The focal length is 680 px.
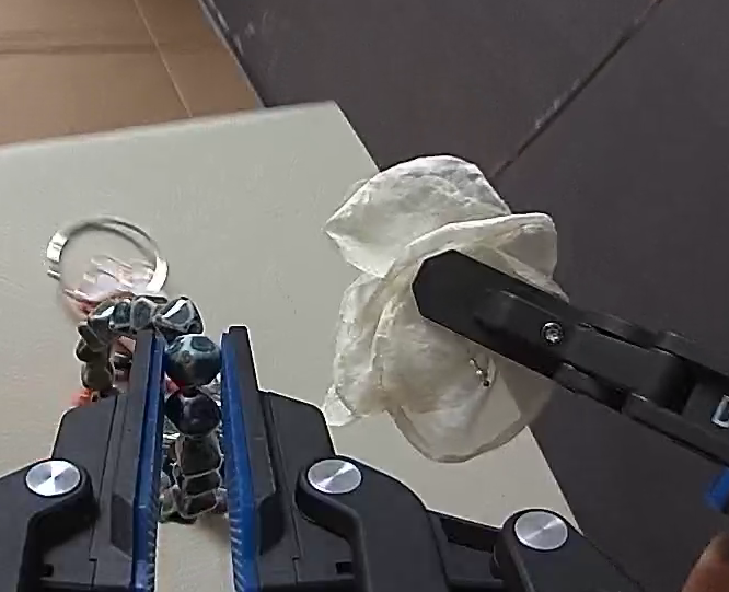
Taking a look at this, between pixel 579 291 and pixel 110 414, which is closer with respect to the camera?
pixel 110 414

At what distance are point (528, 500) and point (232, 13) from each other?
976mm

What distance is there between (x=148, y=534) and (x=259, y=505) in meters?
0.014

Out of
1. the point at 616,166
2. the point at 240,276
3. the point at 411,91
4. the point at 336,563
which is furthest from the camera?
the point at 411,91

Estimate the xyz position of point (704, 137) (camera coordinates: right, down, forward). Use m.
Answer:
(0.341, -0.134, 0.587)

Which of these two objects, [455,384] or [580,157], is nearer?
[455,384]

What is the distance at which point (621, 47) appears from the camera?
622 millimetres

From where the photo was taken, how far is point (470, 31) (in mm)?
749

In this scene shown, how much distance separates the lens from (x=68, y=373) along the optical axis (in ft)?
0.847

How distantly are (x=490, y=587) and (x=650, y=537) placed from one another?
2.537ft

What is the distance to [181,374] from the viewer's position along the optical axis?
12.3cm

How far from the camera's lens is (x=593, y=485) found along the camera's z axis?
769 millimetres

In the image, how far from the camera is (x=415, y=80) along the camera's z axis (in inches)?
32.51

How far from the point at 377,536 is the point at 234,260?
267 millimetres

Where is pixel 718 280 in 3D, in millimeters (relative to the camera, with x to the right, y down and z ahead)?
(359, 0, 610)

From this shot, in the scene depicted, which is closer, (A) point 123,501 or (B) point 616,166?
(A) point 123,501

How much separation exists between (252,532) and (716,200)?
25.22 inches

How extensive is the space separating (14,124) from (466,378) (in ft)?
2.712

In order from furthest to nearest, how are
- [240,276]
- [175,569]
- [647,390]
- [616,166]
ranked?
[616,166]
[240,276]
[175,569]
[647,390]

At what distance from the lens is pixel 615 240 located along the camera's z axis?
68.6 cm

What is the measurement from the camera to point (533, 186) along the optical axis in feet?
2.438

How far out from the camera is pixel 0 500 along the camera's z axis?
7.1 cm

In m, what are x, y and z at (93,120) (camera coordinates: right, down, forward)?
(-0.376, -0.243, 0.864)
